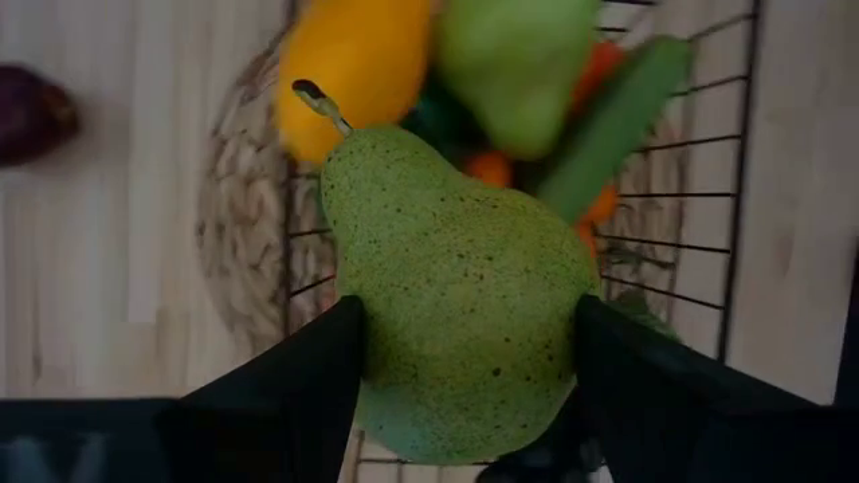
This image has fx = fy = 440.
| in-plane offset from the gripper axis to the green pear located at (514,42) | 0.025m to the right and 0.074m up |
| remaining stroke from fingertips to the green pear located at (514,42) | 0.108m |
